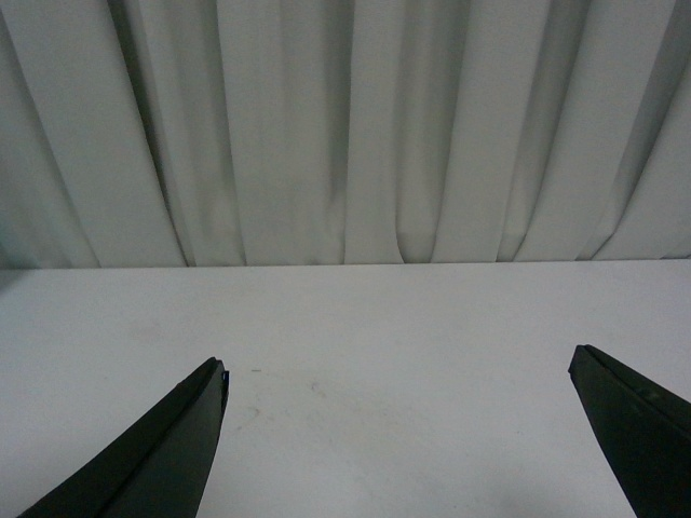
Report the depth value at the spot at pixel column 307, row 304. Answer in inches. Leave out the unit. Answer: 22.1
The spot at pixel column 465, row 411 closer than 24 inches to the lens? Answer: yep
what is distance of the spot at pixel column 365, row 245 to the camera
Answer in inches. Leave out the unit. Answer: 24.3
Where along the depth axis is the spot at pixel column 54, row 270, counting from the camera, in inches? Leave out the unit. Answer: 25.6
